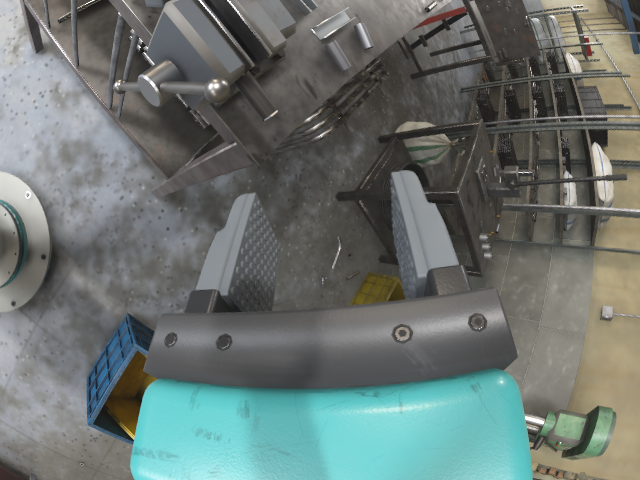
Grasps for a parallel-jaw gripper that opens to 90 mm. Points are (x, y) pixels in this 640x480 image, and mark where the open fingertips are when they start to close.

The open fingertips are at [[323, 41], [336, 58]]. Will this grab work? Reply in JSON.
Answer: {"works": false, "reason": "finger_hits_object"}

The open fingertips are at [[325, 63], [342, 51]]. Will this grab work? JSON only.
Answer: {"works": true}

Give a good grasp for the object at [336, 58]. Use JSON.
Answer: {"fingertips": [[323, 41], [343, 75]]}

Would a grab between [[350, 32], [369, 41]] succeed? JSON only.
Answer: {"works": true}

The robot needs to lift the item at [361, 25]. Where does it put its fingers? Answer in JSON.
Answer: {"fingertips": [[354, 23], [366, 52]]}

